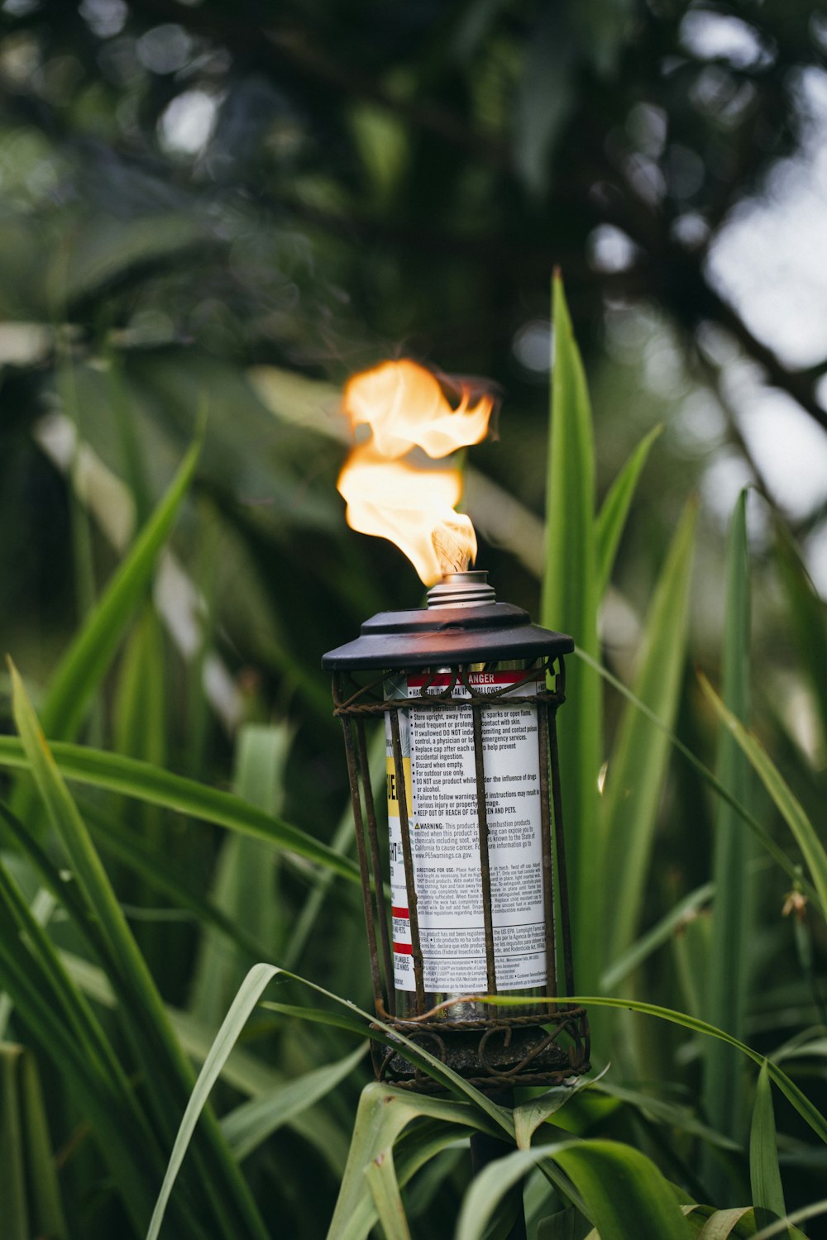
1. Length of the torch lid (longest side)?
A. 44 millimetres
B. 212 millimetres
C. 97 millimetres
D. 20 millimetres
C
2. Let's figure out how wide the white warning label @ (460, 837) is.
A. 59 millimetres
B. 106 millimetres
C. 32 millimetres
A
3. How far should the jaws open to grab the green leaf @ (576, 617)?
A. 42 millimetres
B. 27 millimetres
B
4. how wide the torch fuel canister is?
A. 16 millimetres
B. 32 millimetres
C. 63 millimetres
C
5. Quick one: the green leaf @ (576, 617) or the white warning label @ (460, 837), which is farther out from the camera?
A. the green leaf
B. the white warning label
A
6. Whats the length of the torch fuel canister
A. 48 millimetres
B. 91 millimetres
C. 175 millimetres
C
